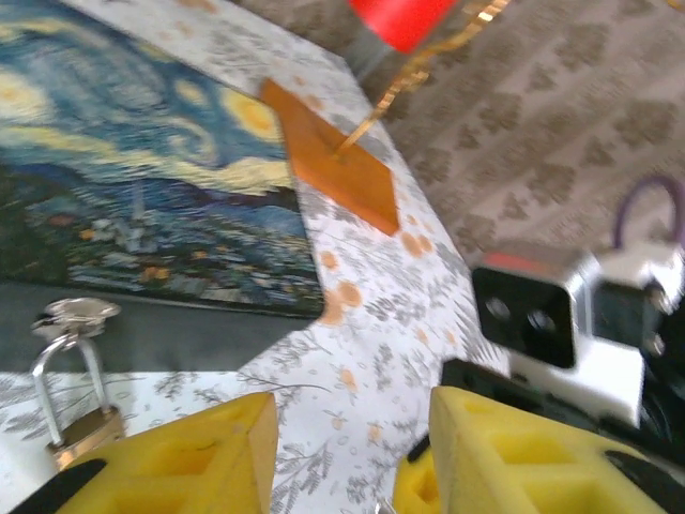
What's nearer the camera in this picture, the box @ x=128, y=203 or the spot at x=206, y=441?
The spot at x=206, y=441.

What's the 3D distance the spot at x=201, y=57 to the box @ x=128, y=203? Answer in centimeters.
Approximately 33.1 centimeters.

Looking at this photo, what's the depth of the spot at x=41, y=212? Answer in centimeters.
Approximately 15.5 centimeters.

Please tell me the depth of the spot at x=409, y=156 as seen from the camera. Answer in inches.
Approximately 29.9 inches.

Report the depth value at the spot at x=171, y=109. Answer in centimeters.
Approximately 23.5 centimeters.

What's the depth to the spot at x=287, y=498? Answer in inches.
Approximately 10.0 inches.

